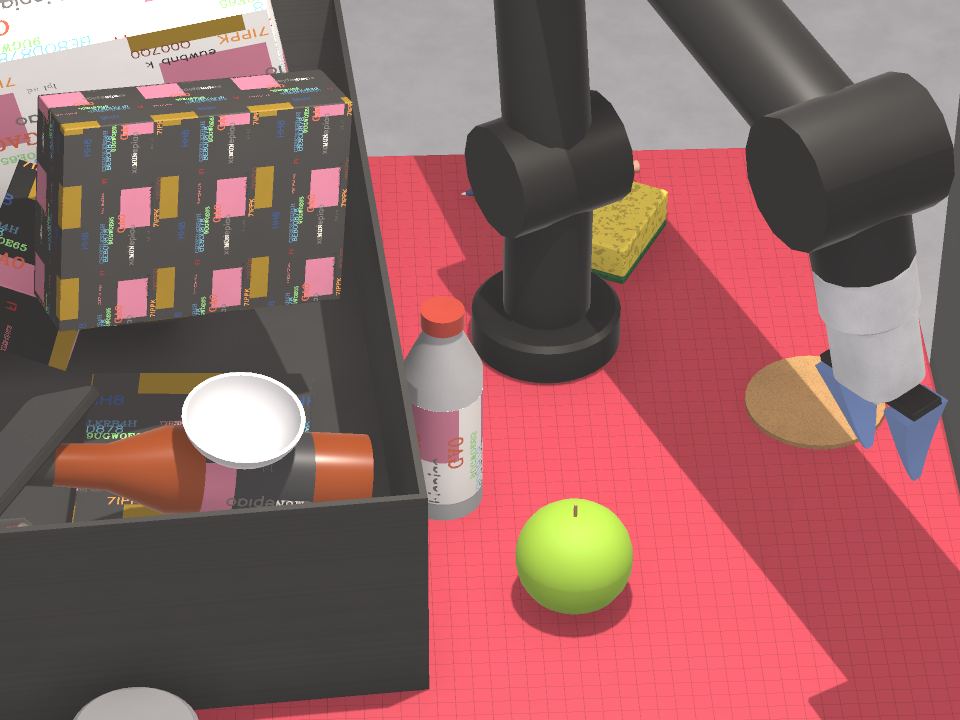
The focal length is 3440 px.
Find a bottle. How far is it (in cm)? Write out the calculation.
Position in the image: (207, 484)
Endpoints: (39, 469), (373, 469)
Size in pixels = 373 − 39 = 334 px
Physical size ≈ 22.5 cm
Depth = focal length × physical size ÷ size in pixels = 3440 × 22.5 ÷ 334 = 231.7 cm
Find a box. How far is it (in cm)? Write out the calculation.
Position in the image: (190, 198)
Endpoints: (35, 214), (346, 186)
Size in pixels = √((346 − 35)² + (214 − 186)²) = 312 px
Physical size ≈ 21.3 cm
Depth = focal length × physical size ÷ size in pixels = 3440 × 21.3 ÷ 312 = 234.8 cm
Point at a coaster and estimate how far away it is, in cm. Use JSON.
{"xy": [799, 406], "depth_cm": 251.4}
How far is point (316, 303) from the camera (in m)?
2.607
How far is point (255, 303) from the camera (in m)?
2.384
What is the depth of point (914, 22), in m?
4.279
